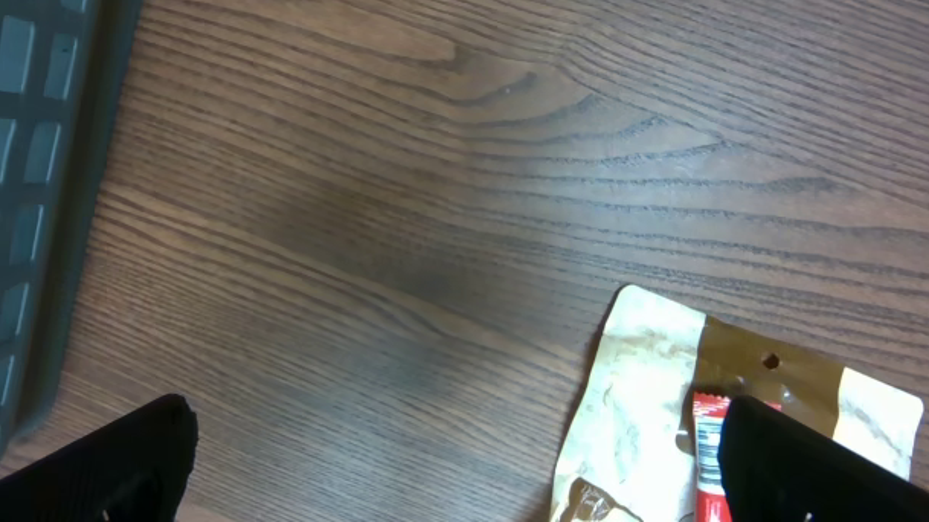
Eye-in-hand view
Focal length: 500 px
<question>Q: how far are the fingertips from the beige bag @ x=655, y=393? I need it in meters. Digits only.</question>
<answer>0.183</answer>
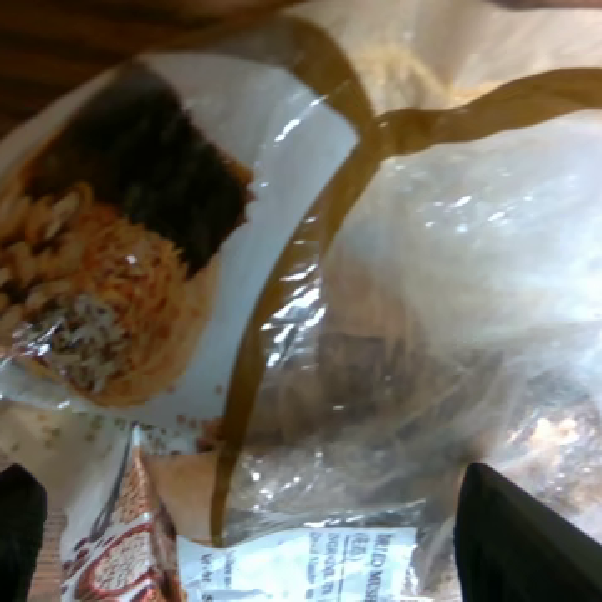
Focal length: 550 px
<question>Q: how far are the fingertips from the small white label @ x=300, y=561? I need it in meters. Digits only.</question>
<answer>0.015</answer>
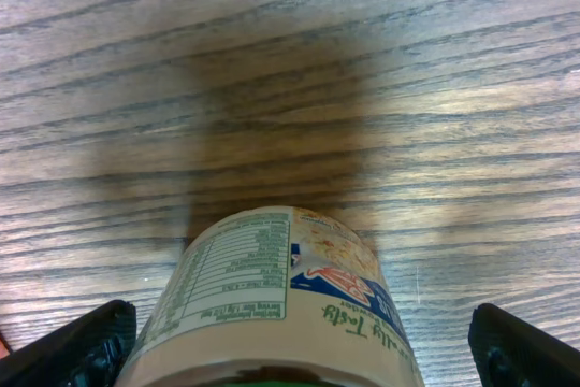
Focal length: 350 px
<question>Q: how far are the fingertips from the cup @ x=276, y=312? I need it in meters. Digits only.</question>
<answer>0.031</answer>
